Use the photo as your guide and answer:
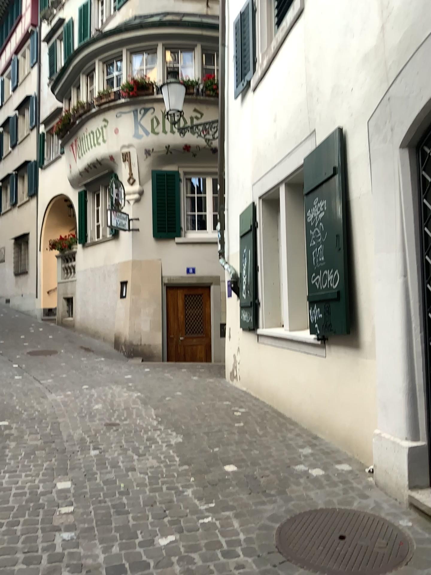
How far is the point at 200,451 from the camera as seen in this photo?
4023 mm

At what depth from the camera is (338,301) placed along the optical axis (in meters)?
3.91

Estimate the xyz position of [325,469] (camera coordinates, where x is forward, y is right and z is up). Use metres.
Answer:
(3.58, 0.83, -1.40)

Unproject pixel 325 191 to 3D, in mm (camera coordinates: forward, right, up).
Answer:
(4098, 948, 771)

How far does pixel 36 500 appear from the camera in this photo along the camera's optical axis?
3.08 m

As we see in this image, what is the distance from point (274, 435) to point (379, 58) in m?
3.21

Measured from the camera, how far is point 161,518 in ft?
9.43

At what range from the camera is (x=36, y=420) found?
4.87 meters

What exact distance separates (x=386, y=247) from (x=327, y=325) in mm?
1118

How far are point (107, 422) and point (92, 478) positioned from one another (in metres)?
1.40

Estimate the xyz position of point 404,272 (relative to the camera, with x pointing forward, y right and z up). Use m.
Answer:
(3.01, 1.19, 0.06)

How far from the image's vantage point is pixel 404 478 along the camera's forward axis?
294 centimetres

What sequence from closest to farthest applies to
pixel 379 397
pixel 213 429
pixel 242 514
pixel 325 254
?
pixel 242 514 → pixel 379 397 → pixel 325 254 → pixel 213 429

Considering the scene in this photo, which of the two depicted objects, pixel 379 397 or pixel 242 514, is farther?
pixel 379 397

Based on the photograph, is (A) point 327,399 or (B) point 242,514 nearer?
(B) point 242,514

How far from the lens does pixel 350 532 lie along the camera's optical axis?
8.75 feet

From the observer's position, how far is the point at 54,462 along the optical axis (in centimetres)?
378

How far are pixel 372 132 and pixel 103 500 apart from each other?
3.09 metres

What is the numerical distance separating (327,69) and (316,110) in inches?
14.1

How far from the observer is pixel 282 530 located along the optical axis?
108 inches

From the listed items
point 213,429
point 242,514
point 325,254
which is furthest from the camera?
point 213,429

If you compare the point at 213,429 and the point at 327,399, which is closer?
the point at 327,399

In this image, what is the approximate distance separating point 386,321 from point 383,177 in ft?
3.16
